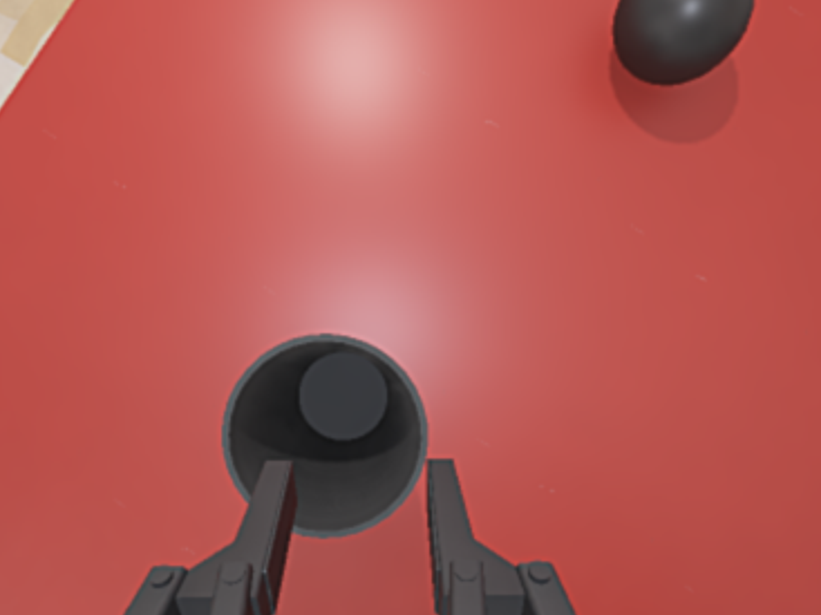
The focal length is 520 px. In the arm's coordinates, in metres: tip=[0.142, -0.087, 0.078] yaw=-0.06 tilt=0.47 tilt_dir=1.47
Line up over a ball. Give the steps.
Ball: pixel (683, 12)
Spot straight below the gripper: (371, 389)
Gap right in the image ≈ 0.155 m
Gap up in the image ≈ 0.190 m
Image right, in the arm's axes = (cos(yaw), sin(yaw)) = (cos(-0.06), sin(-0.06)) = (0.998, -0.060)
Image up, in the arm's axes = (-sin(yaw), cos(yaw)) = (0.060, 0.998)
Move = gap right × image right + gap up × image up = 0.155 × (0.998, -0.060) + 0.190 × (0.060, 0.998) = (0.166, 0.180) m
Goal = tip + move = (0.142, -0.087) + (0.166, 0.180) = (0.308, 0.093) m
Distance to move = √(0.166² + 0.180²) = 0.245 m
Already lined up (within 0.02 m)? 0.245 ≥ 0.02, so no
